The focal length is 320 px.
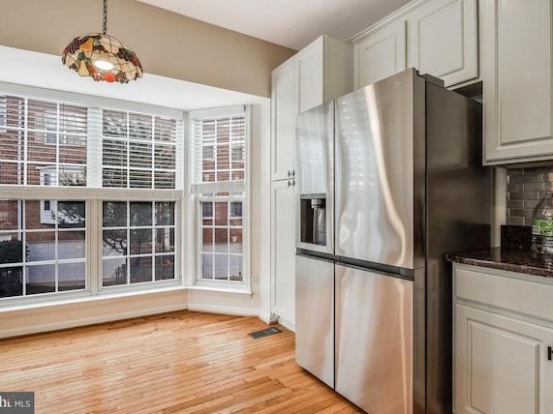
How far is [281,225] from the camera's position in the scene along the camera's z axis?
3.03m

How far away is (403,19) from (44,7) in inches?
99.2

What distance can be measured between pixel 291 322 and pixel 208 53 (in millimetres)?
2553

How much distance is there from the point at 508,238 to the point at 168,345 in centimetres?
266

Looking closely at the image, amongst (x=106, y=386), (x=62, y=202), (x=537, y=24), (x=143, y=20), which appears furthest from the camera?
(x=62, y=202)

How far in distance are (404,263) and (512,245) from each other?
2.83 feet

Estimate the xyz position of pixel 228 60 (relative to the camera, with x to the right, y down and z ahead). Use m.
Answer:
(-0.45, -1.37, 3.00)

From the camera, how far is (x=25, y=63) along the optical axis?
244cm

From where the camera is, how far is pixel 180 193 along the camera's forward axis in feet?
12.1

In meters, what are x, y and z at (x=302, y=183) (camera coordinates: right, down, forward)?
(0.19, -0.17, 2.29)

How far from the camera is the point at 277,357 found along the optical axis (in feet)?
8.32

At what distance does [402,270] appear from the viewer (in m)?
1.62

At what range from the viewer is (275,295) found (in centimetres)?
313

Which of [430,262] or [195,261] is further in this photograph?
[195,261]

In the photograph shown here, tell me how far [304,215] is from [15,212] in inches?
106

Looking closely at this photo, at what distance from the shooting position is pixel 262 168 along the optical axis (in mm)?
3369

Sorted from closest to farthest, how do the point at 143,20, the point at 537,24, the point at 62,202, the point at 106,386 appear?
the point at 537,24
the point at 106,386
the point at 143,20
the point at 62,202

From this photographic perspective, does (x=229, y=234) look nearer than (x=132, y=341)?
No

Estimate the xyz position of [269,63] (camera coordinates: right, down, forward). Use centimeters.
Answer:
(-7, -144, 321)

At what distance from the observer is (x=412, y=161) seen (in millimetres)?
1566

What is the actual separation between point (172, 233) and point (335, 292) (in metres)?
2.31

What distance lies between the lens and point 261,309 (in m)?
3.39

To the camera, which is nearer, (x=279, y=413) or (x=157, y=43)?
(x=279, y=413)
